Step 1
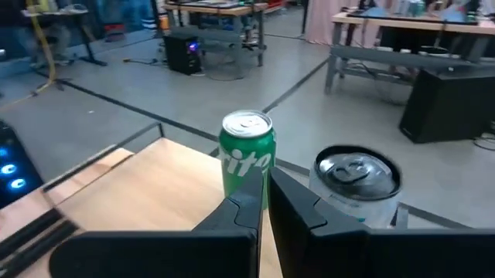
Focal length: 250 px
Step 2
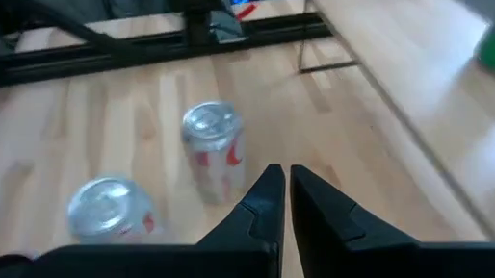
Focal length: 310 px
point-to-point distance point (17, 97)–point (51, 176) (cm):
20
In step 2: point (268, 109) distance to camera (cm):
50
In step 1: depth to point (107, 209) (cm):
33
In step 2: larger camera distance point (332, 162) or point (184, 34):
point (184, 34)
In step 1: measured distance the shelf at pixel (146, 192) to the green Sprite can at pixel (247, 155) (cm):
18
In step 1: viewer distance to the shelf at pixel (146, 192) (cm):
36
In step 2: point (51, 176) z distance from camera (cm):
43
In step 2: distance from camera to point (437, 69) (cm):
32
